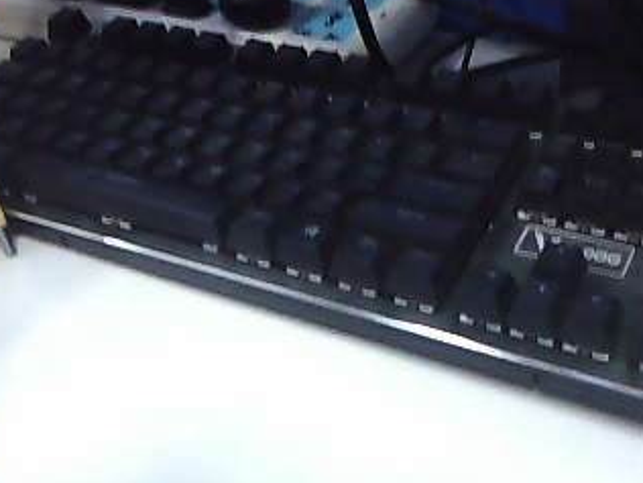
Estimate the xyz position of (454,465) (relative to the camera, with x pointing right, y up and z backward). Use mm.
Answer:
(45, -76, -312)

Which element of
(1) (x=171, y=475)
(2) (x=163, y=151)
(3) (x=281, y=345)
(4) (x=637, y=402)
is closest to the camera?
(4) (x=637, y=402)

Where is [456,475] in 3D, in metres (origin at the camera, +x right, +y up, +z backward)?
(0.046, -0.079, -0.309)

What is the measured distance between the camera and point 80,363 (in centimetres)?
37.1

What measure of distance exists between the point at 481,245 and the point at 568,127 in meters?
0.067

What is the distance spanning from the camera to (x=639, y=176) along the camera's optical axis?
341mm

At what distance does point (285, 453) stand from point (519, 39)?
0.928ft

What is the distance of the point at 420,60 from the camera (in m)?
0.496

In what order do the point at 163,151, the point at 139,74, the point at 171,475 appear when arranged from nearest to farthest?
1. the point at 171,475
2. the point at 163,151
3. the point at 139,74

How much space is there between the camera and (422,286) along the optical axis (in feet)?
1.077

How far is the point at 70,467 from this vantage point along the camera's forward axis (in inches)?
13.05

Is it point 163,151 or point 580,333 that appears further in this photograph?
point 163,151

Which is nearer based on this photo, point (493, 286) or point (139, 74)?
point (493, 286)

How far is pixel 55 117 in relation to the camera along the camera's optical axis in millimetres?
446

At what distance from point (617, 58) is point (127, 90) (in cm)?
22.8

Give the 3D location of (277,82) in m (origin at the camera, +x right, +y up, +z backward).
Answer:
(-0.020, 0.074, -0.436)

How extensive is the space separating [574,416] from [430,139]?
129 mm

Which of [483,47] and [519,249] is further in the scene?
[483,47]

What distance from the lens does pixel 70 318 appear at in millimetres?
392

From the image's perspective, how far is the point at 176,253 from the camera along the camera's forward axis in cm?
38.3

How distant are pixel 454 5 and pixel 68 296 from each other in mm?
257

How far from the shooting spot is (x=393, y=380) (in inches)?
13.58

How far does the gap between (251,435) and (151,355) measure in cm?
6.1
